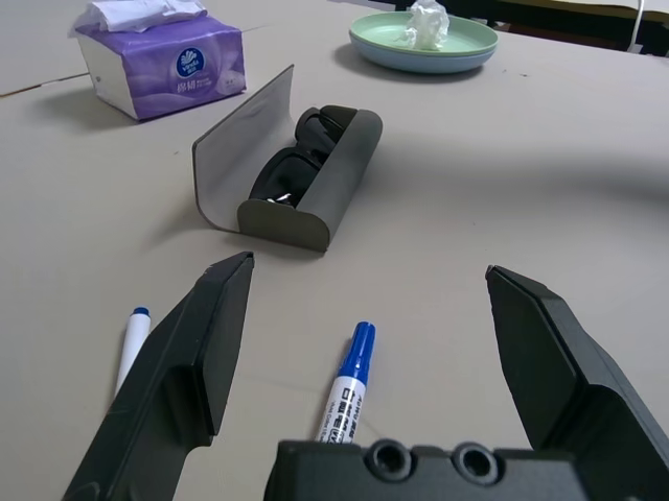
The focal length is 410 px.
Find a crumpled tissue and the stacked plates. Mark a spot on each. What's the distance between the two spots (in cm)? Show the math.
Crumpled tissue: pixel (428, 21), depth ≈ 52.4 cm
Stacked plates: pixel (418, 62), depth ≈ 47.9 cm
Gap in the image plane ≈ 7.8 cm
Depth gap = 52.4 - 47.9 = 4.5 cm
Distance = √(gap in the image plane² + depth gap²) = √(7.8² + 4.5²) = 9.0 cm
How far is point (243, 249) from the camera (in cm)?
25.2
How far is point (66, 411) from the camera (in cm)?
17.3
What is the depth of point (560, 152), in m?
0.364
